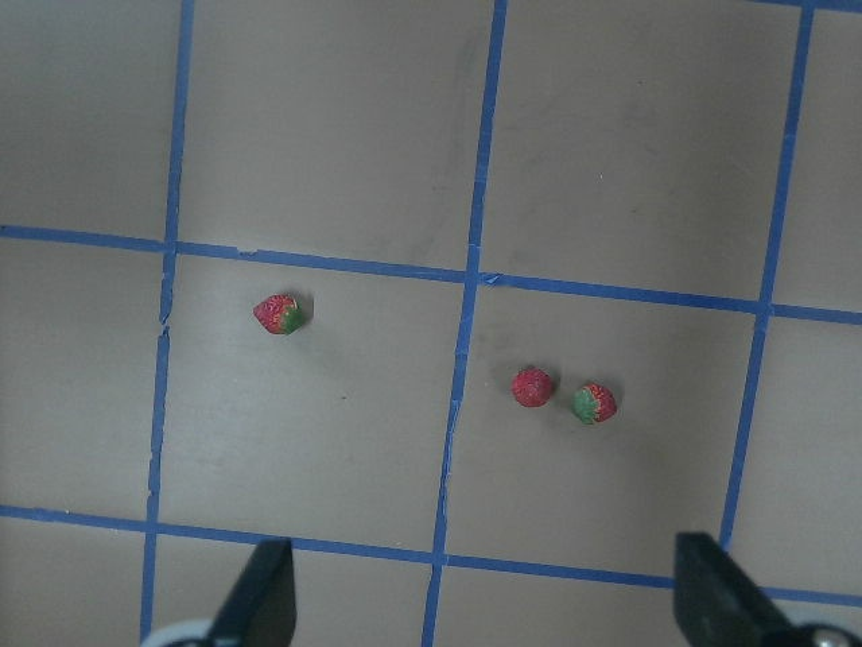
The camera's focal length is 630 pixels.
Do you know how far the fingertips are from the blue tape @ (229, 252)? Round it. 40 cm
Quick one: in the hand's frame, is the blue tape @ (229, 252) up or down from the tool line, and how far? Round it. up by 8 cm
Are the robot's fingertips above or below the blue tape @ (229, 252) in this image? below
